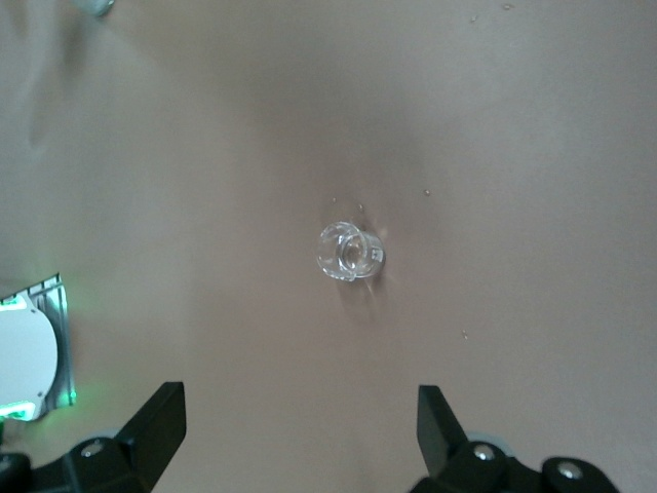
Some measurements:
Prompt: How much larger is the depth of the surface at (59, 15) than that of the surface at (178, 222)? Report lengths in metres.
Response: 0.158

Prompt: Tell me the depth offset from the surface at (518, 168) to the surface at (197, 126). Report lengths in metres.
Response: 0.169

Prompt: How much distance separates the camera from the surface at (259, 22)? Report lengths in metres.
Response: 0.479

Prompt: For this image, determine the depth of the surface at (179, 282). Report lengths in metres.
Response: 0.500

Prompt: I want to know how far the surface at (532, 88) is from the camera. Report lengths in metres.
Response: 0.340

Prompt: Between the surface at (178, 222) and the surface at (59, 15), how far is it? Report lengths in metres.
Response: 0.473

Prompt: how far away is the surface at (532, 88) from the surface at (197, 126)
Report lengths in metres.
Response: 0.385

